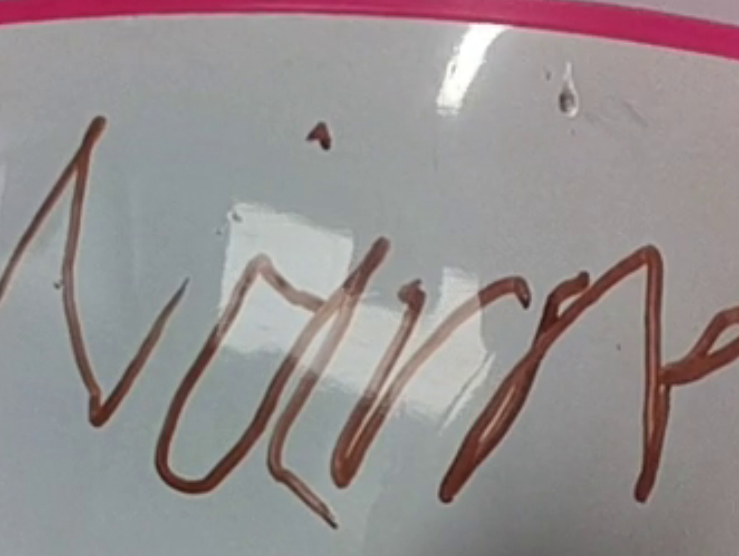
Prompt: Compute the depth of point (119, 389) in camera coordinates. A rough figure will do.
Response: 138 mm

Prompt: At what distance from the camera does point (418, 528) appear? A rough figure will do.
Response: 126 mm

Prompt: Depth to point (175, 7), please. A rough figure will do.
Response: 134 mm

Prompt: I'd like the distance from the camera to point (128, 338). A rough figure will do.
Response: 137 mm

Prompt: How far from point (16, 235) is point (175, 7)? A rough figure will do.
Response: 54 mm

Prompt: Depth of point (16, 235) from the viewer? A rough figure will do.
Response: 142 mm

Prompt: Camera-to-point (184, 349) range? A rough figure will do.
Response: 135 mm

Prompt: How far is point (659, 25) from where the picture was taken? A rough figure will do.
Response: 116 mm

